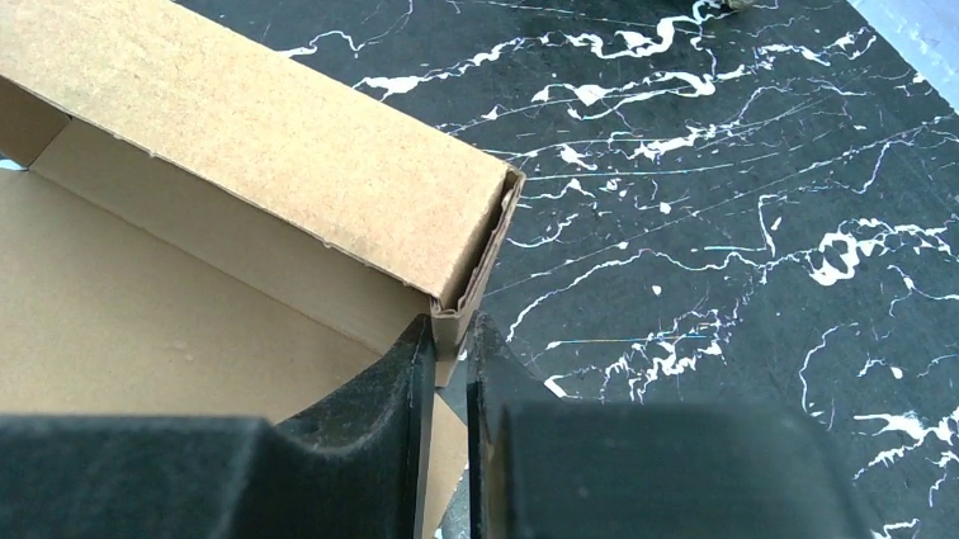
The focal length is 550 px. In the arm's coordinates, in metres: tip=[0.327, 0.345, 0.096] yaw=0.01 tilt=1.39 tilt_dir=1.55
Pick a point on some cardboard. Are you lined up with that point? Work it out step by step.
Cardboard: at (188, 273)
Where the gripper would land if lowered straight down: (450, 325)
Gap right in the picture ≈ -0.095 m
Gap up in the picture ≈ 0.044 m
Picture right, in the arm's axes = (cos(yaw), sin(yaw)) = (cos(0.01), sin(0.01)) = (1.000, 0.010)
Picture up, in the arm's axes = (-sin(yaw), cos(yaw)) = (-0.010, 1.000)
Move = gap right × picture right + gap up × picture up = -0.095 × (1.000, 0.010) + 0.044 × (-0.010, 1.000) = (-0.095, 0.043) m
New position = tip + move = (0.327, 0.345) + (-0.095, 0.043) = (0.232, 0.388) m
Distance to move = √((-0.095)² + 0.043²) = 0.104 m
Lined up (within 0.02 m)? 0.104 ≥ 0.02, so no
